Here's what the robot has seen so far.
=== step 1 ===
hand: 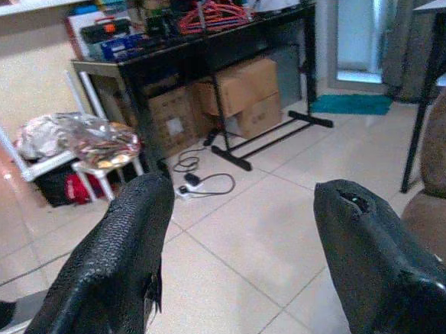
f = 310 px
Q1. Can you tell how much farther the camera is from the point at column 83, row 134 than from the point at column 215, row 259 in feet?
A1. 0.8 ft.

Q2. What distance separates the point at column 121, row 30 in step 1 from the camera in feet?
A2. The camera is 5.5 ft from the point at column 121, row 30 in step 1.

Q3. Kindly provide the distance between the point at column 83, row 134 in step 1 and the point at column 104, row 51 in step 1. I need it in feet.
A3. Around 1.6 ft.

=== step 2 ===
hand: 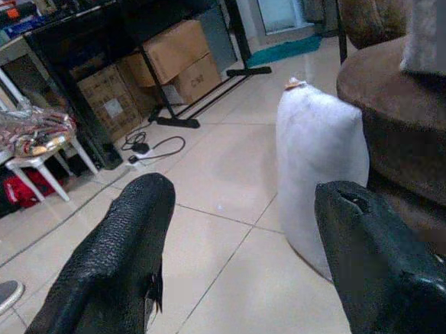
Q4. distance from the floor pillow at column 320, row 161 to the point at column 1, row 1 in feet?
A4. They're about 6.0 ft apart.

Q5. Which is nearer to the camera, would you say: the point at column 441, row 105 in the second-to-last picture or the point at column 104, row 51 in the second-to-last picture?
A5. That would be the point at column 441, row 105 in the second-to-last picture.

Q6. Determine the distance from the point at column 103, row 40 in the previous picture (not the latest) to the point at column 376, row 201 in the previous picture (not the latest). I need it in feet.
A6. About 6.1 ft.

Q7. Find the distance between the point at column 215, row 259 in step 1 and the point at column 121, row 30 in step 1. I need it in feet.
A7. It's about 4.3 ft.

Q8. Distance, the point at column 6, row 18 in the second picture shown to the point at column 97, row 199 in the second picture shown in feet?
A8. Approximately 3.4 ft.

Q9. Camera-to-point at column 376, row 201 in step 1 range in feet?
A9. 0.3 ft, roughly.

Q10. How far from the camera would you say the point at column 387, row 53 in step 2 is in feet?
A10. It's about 1.9 ft away.

